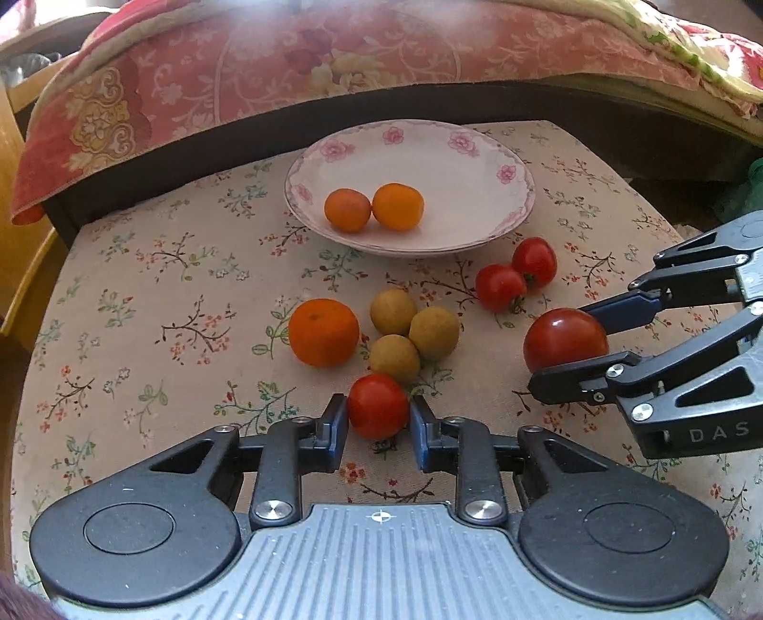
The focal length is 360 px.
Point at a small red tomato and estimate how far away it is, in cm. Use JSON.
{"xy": [377, 403], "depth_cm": 14.3}
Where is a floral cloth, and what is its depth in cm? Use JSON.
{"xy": [162, 341], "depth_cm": 20.0}
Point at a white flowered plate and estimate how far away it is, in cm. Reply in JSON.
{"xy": [478, 190], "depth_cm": 26.4}
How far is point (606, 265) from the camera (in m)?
0.23
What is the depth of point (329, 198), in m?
0.23
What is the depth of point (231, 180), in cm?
30.6
